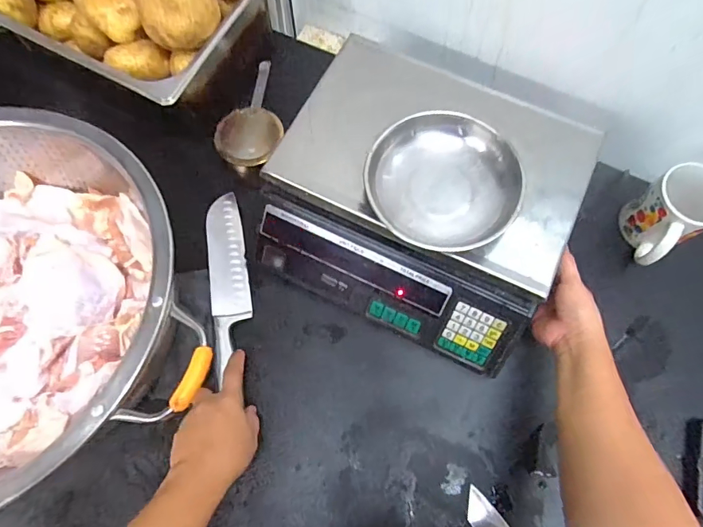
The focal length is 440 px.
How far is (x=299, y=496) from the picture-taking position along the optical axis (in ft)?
1.606

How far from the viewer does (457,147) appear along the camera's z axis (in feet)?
1.618

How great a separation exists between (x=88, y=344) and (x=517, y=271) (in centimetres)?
43.5

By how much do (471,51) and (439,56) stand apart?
0.049 meters

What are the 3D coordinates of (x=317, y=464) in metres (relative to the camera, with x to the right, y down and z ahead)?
(-0.037, 0.227, 0.500)

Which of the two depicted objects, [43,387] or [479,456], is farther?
[479,456]

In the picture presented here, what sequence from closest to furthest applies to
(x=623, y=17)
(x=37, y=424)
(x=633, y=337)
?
(x=37, y=424) → (x=623, y=17) → (x=633, y=337)

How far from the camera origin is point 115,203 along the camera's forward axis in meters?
0.500

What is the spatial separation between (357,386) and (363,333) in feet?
0.209

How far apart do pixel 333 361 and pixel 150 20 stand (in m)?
0.434

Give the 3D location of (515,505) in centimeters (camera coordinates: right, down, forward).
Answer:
(18.5, 27.1, 48.4)

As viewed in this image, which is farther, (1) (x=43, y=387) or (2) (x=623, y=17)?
(2) (x=623, y=17)

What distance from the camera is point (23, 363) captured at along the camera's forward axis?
0.432 metres

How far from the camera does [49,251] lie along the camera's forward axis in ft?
1.571

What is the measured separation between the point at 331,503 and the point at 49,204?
46.8 cm

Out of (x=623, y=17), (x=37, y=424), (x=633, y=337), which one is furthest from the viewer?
(x=633, y=337)

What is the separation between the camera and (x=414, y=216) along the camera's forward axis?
0.479 meters

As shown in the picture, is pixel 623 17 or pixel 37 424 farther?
pixel 623 17

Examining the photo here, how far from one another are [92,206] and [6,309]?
0.128 m

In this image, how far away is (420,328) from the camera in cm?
52.0

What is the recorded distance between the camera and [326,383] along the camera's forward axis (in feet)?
1.741

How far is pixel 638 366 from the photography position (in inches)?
21.28

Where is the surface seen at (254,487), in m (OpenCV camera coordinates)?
(-0.106, 0.249, 0.494)
